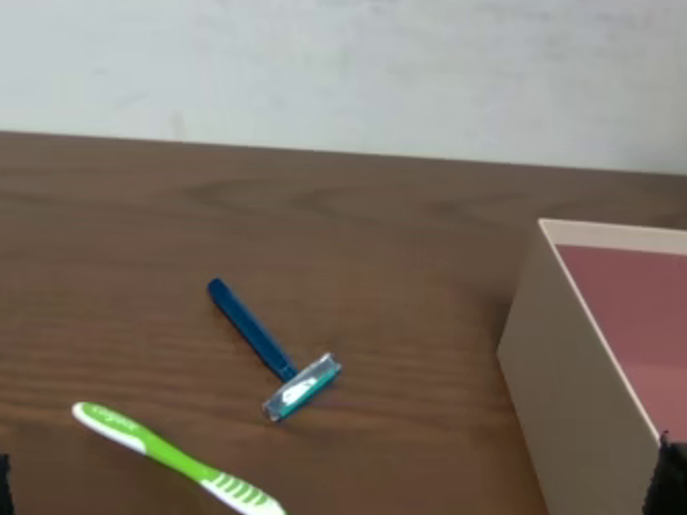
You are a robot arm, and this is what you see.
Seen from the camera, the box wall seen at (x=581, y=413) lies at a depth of 27.3 cm.
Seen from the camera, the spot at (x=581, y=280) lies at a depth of 36.5 cm.
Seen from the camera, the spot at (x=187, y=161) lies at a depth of 56.8 cm.
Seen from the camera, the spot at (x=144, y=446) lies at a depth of 29.2 cm.
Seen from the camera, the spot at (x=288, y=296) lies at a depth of 41.9 cm.
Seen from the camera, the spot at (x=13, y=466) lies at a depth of 28.6 cm.
